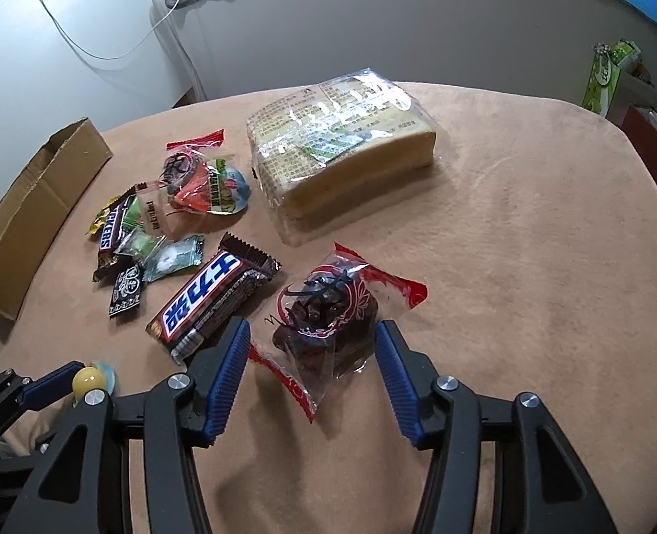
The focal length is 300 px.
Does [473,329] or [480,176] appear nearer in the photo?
[473,329]

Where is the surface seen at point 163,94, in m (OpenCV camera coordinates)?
(-0.420, -0.443, 0.575)

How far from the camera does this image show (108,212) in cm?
20.7

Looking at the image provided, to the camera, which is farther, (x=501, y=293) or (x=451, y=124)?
(x=451, y=124)

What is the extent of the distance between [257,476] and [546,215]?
0.213 m

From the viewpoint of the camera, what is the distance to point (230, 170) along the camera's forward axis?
18.6cm

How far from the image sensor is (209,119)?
0.264 m

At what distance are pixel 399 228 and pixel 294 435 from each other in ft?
0.388

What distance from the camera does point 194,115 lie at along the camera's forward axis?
276mm

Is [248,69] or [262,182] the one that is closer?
[262,182]

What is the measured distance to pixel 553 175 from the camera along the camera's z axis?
161mm

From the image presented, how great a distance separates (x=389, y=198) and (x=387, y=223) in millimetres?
19

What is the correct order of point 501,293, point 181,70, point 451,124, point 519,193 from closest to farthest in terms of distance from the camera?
point 501,293 → point 519,193 → point 451,124 → point 181,70

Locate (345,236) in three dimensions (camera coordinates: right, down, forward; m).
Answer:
(0.009, -0.017, 0.163)

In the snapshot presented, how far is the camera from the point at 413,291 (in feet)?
0.420

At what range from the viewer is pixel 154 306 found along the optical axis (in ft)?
0.515

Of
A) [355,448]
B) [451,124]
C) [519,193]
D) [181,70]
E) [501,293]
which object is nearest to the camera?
[355,448]

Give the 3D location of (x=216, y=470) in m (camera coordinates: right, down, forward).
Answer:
(-0.049, 0.096, 0.106)

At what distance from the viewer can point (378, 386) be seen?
0.119 meters

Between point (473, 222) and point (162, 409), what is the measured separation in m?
0.168

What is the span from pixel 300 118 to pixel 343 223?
0.241 ft

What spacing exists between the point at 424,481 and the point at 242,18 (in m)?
0.813

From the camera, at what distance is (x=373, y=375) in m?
0.122
